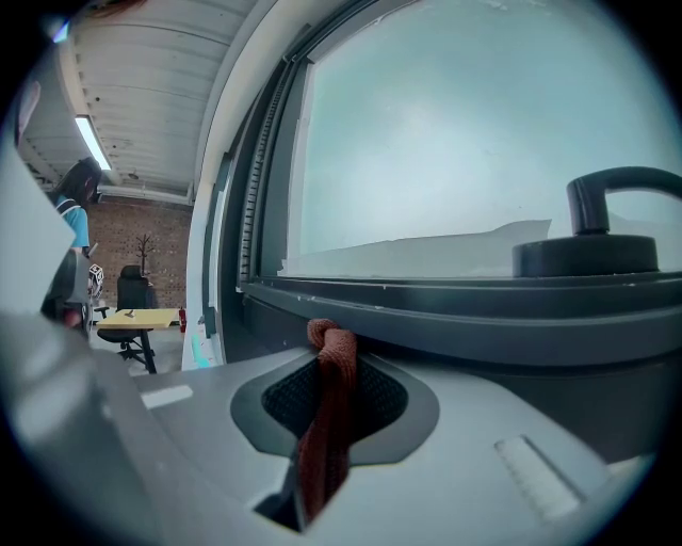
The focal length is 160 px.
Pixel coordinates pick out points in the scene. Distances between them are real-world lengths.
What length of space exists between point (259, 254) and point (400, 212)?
24.6cm

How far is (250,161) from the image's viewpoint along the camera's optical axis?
0.942 feet

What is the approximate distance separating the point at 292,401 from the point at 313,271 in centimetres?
20.0

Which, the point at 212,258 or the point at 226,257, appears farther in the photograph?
the point at 212,258

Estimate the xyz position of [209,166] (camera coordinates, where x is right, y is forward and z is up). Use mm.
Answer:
(-1892, 1710, 1453)

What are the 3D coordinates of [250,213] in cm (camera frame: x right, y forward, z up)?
(-16.8, 27.1, 10.1)

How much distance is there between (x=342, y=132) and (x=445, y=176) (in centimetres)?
19.6

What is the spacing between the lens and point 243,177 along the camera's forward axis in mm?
284

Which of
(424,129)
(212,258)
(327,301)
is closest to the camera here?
(327,301)

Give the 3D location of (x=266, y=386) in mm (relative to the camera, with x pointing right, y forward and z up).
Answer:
(-28, 50, -46)

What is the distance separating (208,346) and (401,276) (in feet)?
6.109

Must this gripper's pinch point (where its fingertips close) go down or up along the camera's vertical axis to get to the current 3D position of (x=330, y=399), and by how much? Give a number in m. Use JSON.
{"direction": "down", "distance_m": 0.024}

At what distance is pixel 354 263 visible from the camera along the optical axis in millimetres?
196

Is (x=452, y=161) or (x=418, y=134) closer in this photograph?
(x=452, y=161)

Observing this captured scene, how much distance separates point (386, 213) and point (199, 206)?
3072mm

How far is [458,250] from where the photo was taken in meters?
0.117

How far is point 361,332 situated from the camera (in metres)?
0.082

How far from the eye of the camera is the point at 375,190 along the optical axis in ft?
0.585

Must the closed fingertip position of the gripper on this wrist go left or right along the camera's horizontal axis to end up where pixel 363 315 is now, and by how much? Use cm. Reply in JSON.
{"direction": "right", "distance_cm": 1.9}

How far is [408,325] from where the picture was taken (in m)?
0.066

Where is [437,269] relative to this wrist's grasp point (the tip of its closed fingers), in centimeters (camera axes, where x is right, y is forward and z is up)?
(9.2, 2.2, 5.2)

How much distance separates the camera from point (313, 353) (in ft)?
0.283

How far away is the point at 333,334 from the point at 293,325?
7.5 cm

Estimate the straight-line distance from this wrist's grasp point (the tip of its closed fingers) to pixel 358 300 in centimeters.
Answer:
3.6

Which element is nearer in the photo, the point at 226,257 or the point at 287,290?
the point at 287,290

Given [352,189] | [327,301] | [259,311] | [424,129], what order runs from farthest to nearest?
1. [259,311]
2. [352,189]
3. [424,129]
4. [327,301]

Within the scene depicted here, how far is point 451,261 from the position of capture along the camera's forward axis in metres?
0.120
